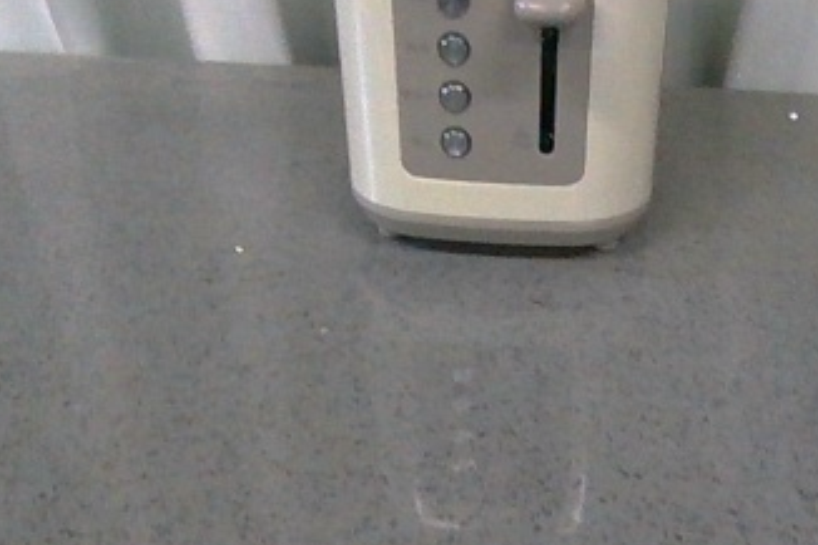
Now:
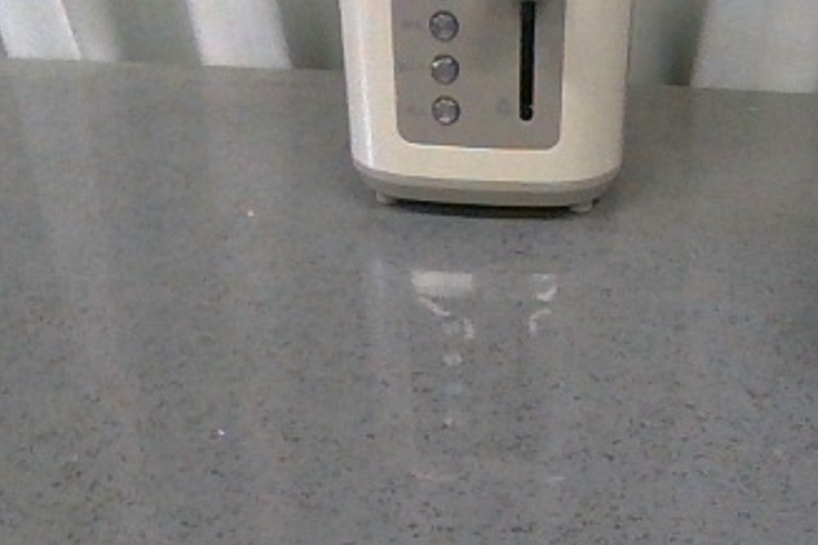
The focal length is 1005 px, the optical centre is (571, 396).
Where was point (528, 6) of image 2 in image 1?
[550, 30]
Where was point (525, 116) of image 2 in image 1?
[545, 149]
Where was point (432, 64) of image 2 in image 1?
[441, 90]
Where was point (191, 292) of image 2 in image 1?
[169, 353]
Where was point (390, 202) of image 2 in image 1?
[394, 237]
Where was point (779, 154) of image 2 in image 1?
out of view
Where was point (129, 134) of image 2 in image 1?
[112, 146]
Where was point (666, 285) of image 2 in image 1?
[702, 344]
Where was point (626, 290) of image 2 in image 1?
[657, 351]
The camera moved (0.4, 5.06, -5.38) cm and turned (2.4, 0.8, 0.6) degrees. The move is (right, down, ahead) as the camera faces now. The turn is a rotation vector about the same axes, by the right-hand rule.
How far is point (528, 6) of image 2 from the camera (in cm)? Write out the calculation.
Match in image 1: (550, 30)
Lens distortion: small
Without the rotation = (550, 30) rotated by (-2.4, -0.8, -0.6) degrees = (533, 77)
Shift in y = 77 - 6 = 71 px
Pixels from centre = 77 - 396 = -319 px
Depth = (focal length * move down - pixels from centre * move ahead) / shift = (1005 * 5.06 - (-319) * (-5.38)) / 71 = (5085.3 - 1716.22) / 71 = 3369.08 / 71 = 47.5 cm
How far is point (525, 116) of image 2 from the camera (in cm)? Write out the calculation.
Match in image 1: (545, 149)
Lens distortion: small
Without the rotation = (545, 149) rotated by (-2.4, -0.8, -0.6) degrees = (529, 193)
Shift in y = 193 - 116 = 77 px
Pixels from centre = 193 - 396 = -203 px
Depth = (focal length * move down - pixels from centre * move ahead) / shift = (1005 * 5.06 - (-203) * (-5.38)) / 77 = (5085.3 - 1092.14) / 77 = 3993.16 / 77 = 51.9 cm
